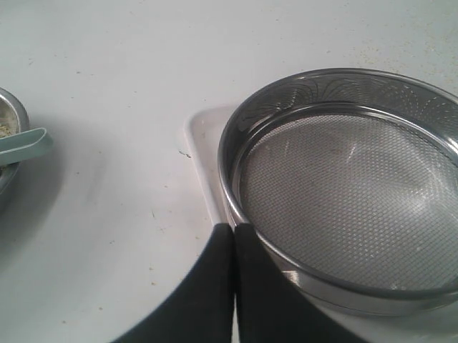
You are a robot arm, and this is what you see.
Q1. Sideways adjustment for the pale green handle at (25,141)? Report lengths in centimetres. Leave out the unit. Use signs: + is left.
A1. 15

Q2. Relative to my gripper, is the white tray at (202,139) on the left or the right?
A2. left

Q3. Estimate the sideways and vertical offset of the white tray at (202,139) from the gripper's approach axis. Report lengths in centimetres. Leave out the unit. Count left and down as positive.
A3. 3, 3

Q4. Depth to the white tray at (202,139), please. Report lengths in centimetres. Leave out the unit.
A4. 34

